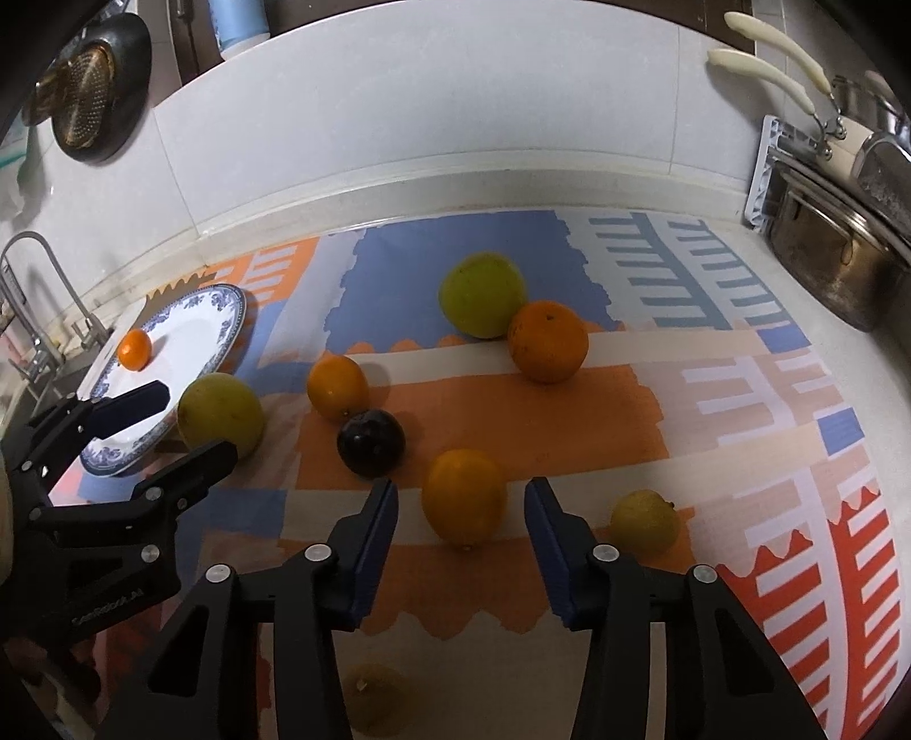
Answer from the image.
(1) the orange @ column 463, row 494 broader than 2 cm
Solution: Yep.
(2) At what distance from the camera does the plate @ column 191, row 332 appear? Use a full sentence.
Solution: In this image, the depth of the plate @ column 191, row 332 is roughly 24.6 cm.
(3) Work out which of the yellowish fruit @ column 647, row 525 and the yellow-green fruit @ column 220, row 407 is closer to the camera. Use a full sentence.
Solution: Between the yellowish fruit @ column 647, row 525 and the yellow-green fruit @ column 220, row 407, the one that comes first in depth is the yellowish fruit.
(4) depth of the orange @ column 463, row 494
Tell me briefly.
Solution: The orange @ column 463, row 494 sits 11.7 cm from the camera.
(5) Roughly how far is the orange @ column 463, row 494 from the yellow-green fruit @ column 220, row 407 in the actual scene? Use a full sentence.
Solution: Between the orange @ column 463, row 494 and the yellow-green fruit @ column 220, row 407, the distance is 11.9 cm.
